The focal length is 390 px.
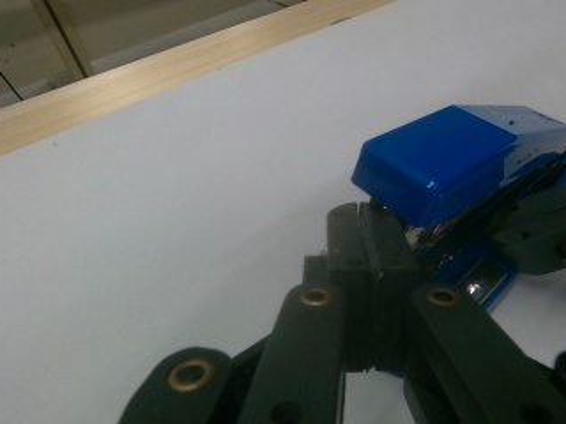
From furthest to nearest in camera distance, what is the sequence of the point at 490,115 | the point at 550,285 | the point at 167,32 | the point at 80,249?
the point at 167,32 → the point at 80,249 → the point at 550,285 → the point at 490,115

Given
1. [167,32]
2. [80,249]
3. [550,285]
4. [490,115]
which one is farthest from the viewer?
[167,32]

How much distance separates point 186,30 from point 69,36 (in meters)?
0.377

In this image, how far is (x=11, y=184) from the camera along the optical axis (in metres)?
0.205

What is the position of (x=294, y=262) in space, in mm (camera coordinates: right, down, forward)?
(5, 20, 157)

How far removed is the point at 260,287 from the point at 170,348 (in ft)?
0.125

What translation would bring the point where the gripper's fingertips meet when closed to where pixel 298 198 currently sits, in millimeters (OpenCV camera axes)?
(-13, -14, 68)

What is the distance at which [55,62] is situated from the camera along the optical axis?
119.7cm

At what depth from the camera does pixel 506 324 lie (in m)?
0.129

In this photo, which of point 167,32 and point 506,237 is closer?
point 506,237

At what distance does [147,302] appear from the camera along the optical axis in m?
0.152

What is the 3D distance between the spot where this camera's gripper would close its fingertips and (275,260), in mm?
54

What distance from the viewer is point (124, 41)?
4.237ft

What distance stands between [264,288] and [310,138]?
94 mm

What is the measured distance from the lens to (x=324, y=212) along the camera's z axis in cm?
17.3

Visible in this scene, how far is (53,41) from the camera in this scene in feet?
3.829

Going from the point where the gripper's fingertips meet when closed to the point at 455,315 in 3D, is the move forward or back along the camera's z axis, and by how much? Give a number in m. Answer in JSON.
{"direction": "back", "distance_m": 0.060}

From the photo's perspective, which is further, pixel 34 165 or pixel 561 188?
pixel 34 165

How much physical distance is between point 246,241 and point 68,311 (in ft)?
0.235

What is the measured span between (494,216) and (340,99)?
0.135 m

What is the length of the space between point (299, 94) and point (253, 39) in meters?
0.138

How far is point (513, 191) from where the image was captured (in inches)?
4.97

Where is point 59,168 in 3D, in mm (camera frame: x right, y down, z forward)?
(-115, -22, 210)

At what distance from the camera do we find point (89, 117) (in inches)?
11.09

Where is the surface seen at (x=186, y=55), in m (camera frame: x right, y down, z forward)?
(-0.081, -0.133, 0.335)

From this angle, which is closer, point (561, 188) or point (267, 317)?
point (561, 188)

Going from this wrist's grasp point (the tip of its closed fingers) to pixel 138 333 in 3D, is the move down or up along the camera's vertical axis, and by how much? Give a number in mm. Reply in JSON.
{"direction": "down", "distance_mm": 36}
